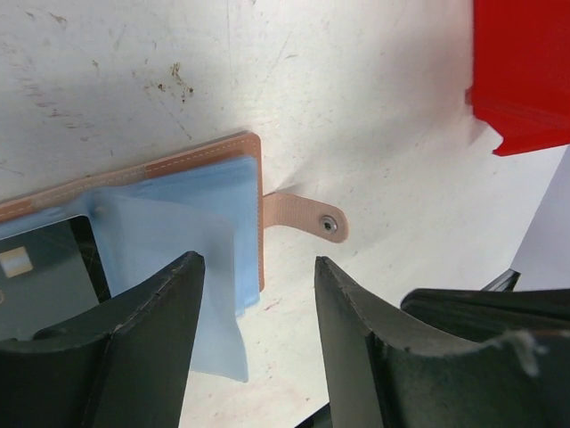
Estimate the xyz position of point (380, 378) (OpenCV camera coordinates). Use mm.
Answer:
(15, 26, 60)

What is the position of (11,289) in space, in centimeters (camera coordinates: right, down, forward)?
(-10.2, 2.8, 13.8)

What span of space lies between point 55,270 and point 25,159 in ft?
0.144

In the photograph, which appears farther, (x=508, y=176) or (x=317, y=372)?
(x=508, y=176)

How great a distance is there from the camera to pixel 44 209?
0.140 meters

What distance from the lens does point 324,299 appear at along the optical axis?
0.120 metres

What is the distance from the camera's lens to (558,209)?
0.613 m

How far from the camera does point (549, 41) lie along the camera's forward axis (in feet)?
0.783

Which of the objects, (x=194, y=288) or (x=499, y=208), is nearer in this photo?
(x=194, y=288)

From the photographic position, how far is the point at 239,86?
0.575 ft

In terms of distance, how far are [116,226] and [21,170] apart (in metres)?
0.040

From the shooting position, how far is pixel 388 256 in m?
0.352

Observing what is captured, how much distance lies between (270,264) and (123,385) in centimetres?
17.8

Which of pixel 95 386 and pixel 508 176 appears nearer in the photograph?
pixel 95 386

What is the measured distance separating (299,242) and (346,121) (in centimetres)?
8.2

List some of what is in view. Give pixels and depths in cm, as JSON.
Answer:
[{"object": "dark card", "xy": [3, 276], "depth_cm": 13.5}, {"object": "red tray", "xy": [536, 72], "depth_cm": 25.7}]

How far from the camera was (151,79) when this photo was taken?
149 millimetres

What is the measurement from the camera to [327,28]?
0.192m
